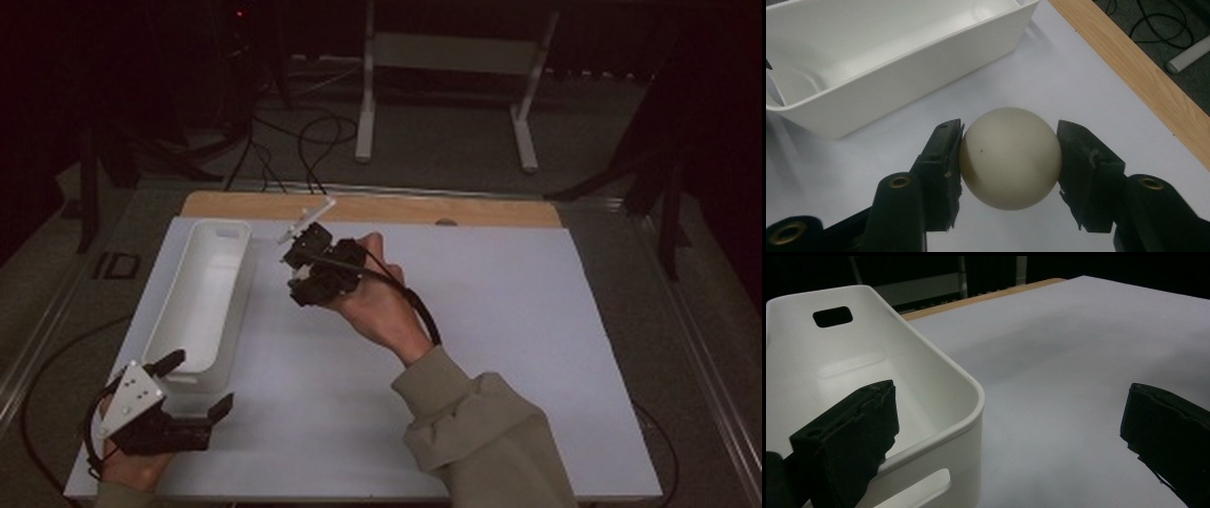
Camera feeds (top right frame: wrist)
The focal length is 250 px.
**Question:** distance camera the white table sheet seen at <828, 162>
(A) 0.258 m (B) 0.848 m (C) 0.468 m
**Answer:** A

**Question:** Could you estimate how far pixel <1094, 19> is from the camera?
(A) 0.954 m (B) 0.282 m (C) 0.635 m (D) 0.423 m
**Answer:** D

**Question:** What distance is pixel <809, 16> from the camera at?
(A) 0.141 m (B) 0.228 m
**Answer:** B

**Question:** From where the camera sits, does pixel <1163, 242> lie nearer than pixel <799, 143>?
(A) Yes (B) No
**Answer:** A

